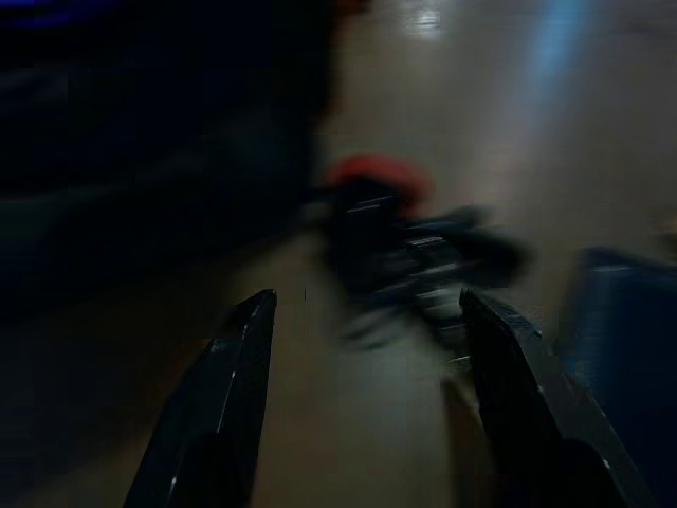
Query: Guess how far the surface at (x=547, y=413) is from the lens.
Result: I'd say 0.067 m.
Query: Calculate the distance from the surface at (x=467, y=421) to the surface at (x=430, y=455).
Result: Roughly 0.014 m.
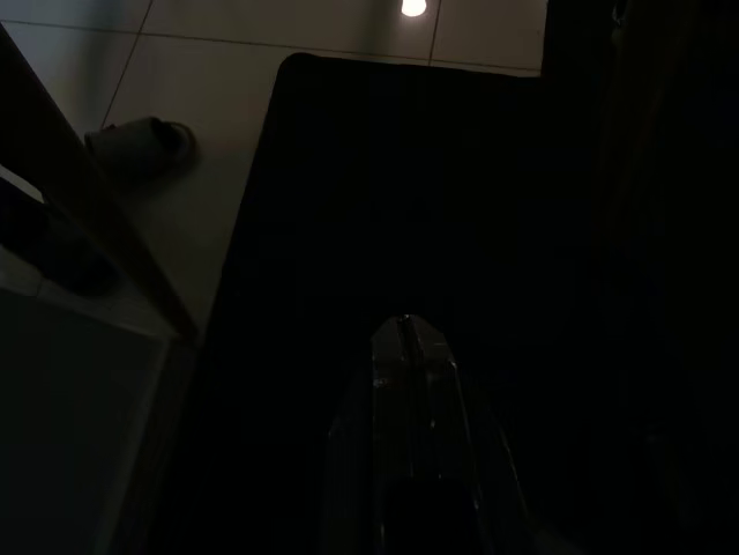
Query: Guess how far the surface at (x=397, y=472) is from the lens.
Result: I'd say 0.067 m.
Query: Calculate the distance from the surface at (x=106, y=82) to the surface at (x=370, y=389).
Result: Roughly 1.137 m.
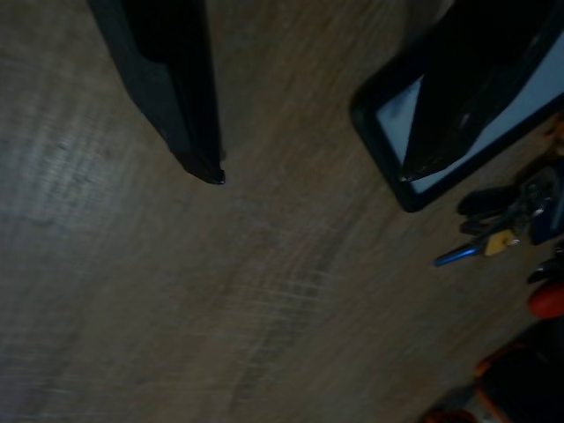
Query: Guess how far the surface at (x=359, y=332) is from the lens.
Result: I'd say 0.226 m.
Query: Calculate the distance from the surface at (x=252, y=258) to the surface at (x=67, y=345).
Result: Roughly 0.086 m.
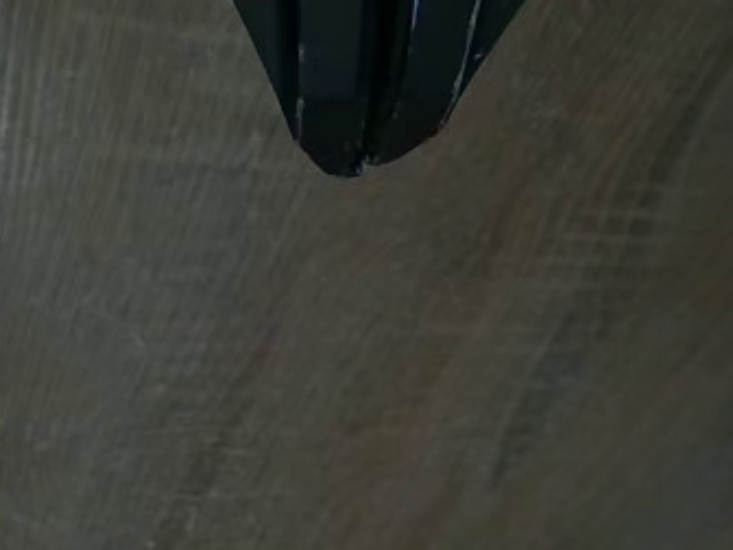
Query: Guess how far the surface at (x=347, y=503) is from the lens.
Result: I'd say 0.285 m.
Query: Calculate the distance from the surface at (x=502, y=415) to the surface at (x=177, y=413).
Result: Roughly 0.111 m.
